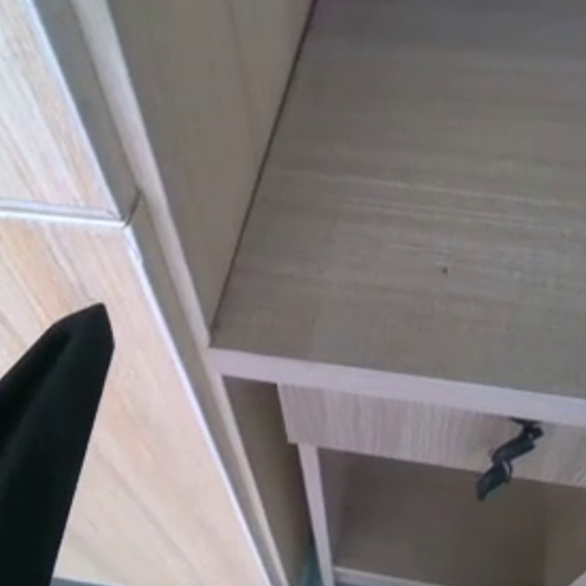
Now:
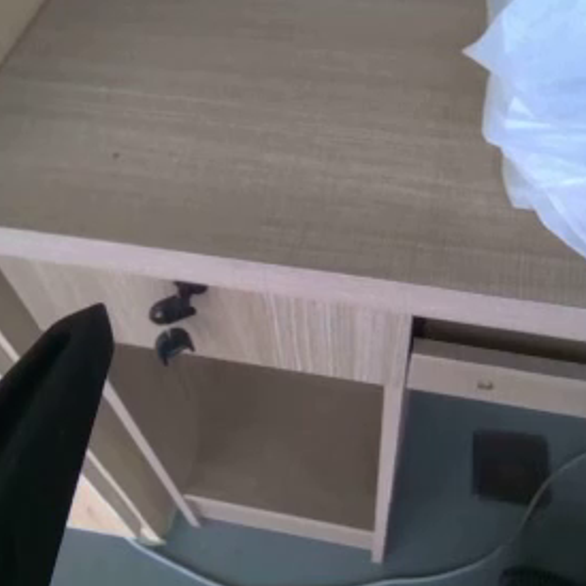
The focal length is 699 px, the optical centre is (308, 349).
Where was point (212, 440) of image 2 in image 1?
[353, 503]
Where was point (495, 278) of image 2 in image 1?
out of view
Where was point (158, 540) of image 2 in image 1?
out of view
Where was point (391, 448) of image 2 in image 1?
out of view
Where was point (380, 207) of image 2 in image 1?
out of view
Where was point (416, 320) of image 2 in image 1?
out of view
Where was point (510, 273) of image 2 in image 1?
out of view
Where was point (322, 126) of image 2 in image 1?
out of view
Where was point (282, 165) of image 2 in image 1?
out of view
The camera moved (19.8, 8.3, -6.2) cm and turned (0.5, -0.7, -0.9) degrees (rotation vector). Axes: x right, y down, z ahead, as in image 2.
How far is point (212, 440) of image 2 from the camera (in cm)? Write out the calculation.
Match in image 1: (353, 503)
Lens distortion: small
Without the rotation = (353, 503) rotated by (-0.5, 0.7, 0.9) degrees = (359, 510)
Parallax in x = 359 - 212 = 147 px
Pixels from centre = 359 - 308 = 51 px
Depth = (focal length · move right - pixels from centre · move ahead) / parallax = (699 · 19.8 - 51 · (-6.2)) / 147 = (13840.2 - (-316.2)) / 147 = 14156.4 / 147 = 96.3 cm
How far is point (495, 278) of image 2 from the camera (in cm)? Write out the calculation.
Match in image 1: out of view, so can't triangulate
Estimated depth ≈ 37.4 cm
